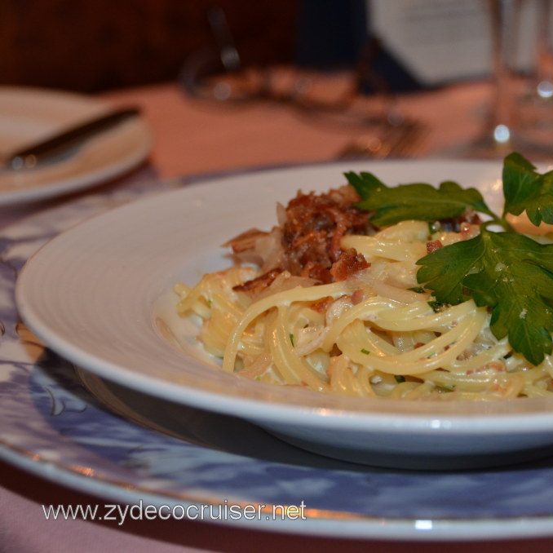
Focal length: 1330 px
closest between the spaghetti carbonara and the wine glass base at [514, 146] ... the spaghetti carbonara
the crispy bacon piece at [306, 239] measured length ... 5cm
